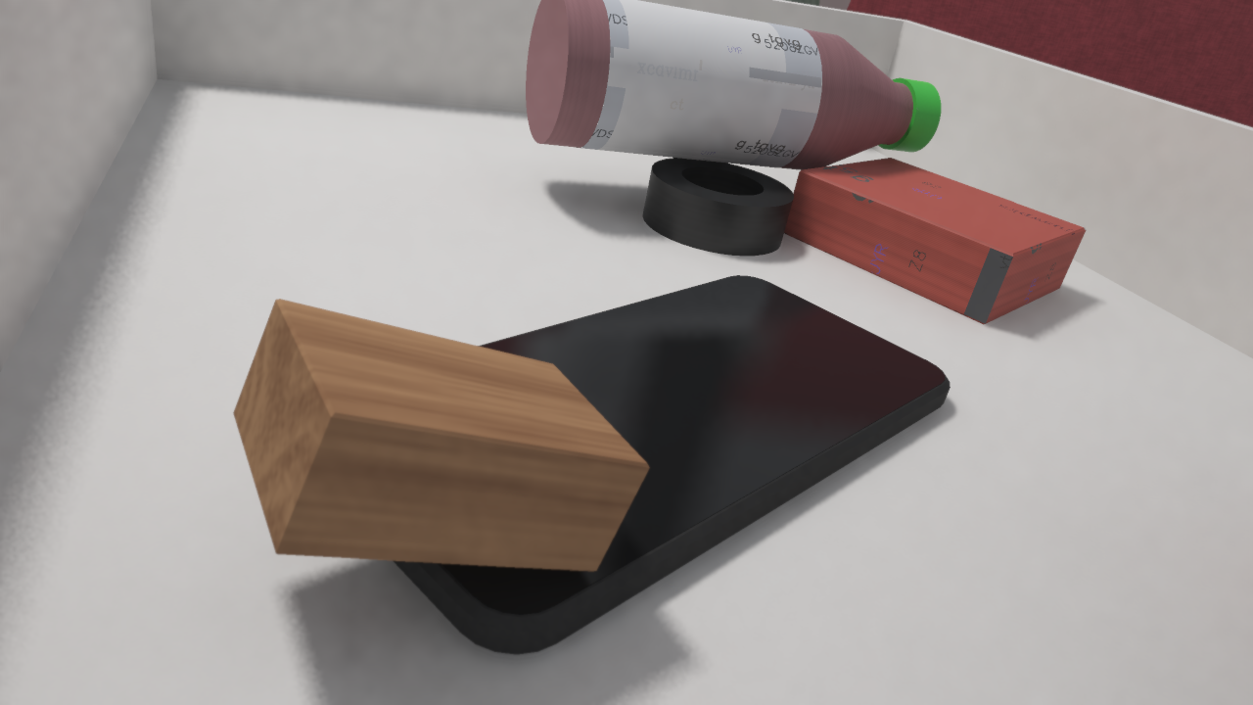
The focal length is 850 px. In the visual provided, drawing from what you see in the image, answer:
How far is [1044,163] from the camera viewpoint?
396mm

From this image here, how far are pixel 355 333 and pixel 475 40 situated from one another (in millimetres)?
325

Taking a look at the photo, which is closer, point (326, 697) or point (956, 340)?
point (326, 697)

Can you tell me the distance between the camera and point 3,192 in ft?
0.587

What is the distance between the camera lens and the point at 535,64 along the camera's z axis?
0.323 meters

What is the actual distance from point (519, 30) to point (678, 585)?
339 mm

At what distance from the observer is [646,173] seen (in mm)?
384

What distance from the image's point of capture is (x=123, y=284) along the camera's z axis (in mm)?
216

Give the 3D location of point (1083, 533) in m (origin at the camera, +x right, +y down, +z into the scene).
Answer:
(0.103, 0.041, 0.193)

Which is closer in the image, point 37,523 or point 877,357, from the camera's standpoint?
point 37,523

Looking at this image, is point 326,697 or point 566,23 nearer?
point 326,697

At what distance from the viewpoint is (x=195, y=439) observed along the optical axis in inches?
6.61

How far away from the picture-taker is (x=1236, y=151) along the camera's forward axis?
0.315 metres

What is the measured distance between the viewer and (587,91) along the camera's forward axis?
0.961 feet

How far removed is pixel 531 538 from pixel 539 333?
91mm

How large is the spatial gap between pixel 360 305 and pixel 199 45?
230 mm

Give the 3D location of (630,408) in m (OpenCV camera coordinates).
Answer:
(0.001, 0.013, 0.190)
